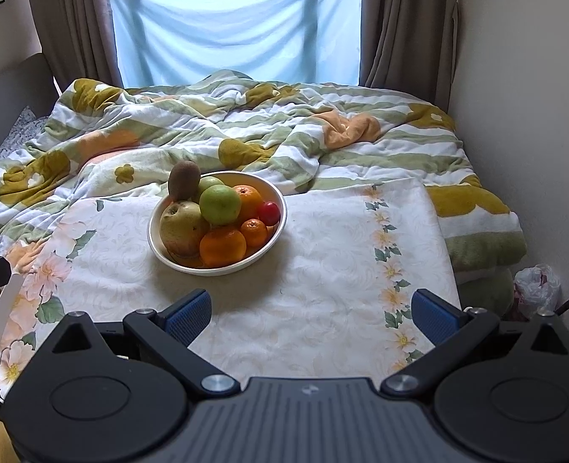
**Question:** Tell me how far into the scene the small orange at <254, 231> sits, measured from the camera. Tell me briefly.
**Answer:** Roughly 39.1 cm from the viewpoint.

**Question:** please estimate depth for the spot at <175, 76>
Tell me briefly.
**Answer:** Estimated at 145.9 cm.

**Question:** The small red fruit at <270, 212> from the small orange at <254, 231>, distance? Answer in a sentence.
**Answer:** I get 3.7 cm.

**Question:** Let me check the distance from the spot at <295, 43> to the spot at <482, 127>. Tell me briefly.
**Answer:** roughly 95.1 cm

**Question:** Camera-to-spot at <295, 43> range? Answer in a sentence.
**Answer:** I'd estimate 133.2 cm.

